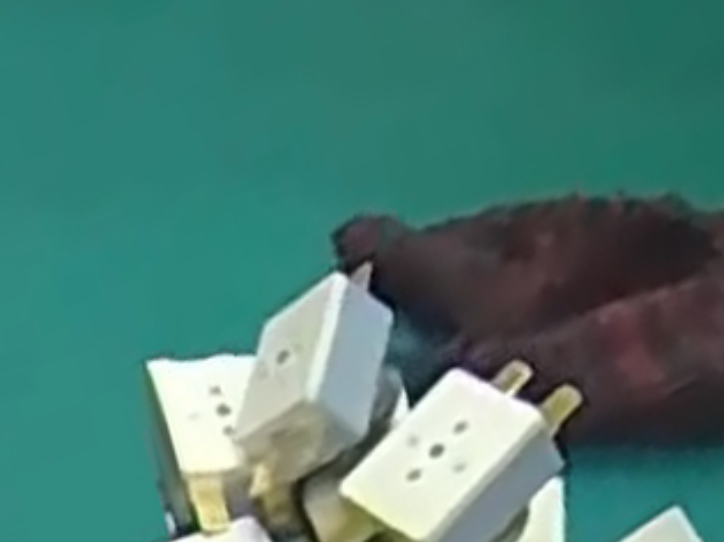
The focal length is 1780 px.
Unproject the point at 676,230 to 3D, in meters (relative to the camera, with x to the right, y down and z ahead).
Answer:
(0.100, -0.013, 0.568)

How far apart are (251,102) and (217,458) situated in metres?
0.340

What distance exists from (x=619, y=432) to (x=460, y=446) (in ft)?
0.534

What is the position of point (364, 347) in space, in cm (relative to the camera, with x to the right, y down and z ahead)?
(0.0, 1.7, 38.4)

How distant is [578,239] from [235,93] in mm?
217

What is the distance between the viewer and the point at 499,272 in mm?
544

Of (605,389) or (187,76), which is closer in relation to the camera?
(605,389)

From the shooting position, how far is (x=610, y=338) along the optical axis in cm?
53.3

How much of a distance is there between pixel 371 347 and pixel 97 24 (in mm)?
390

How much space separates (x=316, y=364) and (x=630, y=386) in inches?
6.71

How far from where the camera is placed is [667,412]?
52.6cm

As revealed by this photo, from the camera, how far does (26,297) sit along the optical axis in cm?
61.5

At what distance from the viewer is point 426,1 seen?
31.24 inches

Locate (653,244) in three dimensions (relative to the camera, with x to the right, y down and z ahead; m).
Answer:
(0.092, -0.008, 0.561)

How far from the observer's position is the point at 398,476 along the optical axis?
36.6 centimetres

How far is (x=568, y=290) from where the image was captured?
0.545 metres

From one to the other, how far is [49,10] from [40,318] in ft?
0.599

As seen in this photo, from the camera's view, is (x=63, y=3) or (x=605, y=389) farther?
(x=63, y=3)

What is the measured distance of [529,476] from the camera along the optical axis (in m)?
0.368

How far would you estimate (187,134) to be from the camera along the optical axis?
2.296ft
